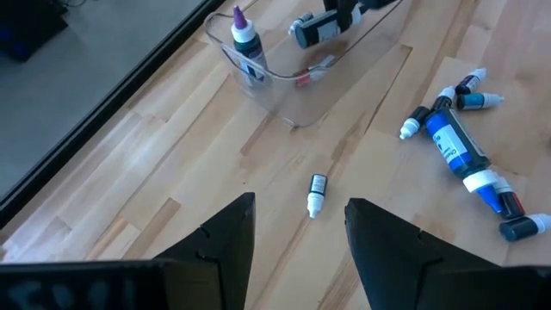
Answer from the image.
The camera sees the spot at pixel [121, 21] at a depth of 216.4 cm.
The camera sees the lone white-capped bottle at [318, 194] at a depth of 30.8 cm.
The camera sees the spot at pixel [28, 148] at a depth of 168.8 cm.
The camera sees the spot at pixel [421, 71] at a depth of 38.4 cm.
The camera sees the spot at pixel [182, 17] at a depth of 51.3 cm.
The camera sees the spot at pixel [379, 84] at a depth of 38.6 cm.
